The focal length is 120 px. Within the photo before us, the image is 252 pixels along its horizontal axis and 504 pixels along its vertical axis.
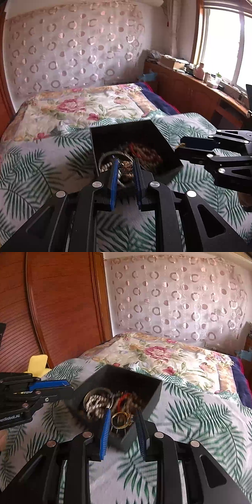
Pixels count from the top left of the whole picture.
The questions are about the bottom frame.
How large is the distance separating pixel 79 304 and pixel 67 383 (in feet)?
3.554

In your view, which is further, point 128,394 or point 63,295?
point 63,295

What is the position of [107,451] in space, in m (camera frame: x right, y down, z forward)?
(-0.030, 0.117, 0.162)

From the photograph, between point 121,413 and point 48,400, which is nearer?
point 48,400

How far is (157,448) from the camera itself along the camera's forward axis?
0.069 m

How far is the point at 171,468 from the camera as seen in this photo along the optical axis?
0.047 meters

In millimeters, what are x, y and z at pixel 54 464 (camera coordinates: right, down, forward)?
(-41, 49, 46)

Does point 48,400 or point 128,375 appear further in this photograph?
point 128,375

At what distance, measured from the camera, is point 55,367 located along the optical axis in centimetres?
39.6

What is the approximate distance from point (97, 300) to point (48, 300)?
57.8 centimetres

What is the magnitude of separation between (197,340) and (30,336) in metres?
2.121

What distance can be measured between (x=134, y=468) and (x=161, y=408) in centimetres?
12.3

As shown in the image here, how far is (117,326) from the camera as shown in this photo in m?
2.184

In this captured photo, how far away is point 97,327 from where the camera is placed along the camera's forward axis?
121.6 cm

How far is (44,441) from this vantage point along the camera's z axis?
17.0 centimetres

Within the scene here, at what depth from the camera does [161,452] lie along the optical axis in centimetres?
6.2

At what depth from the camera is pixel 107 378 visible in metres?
0.266
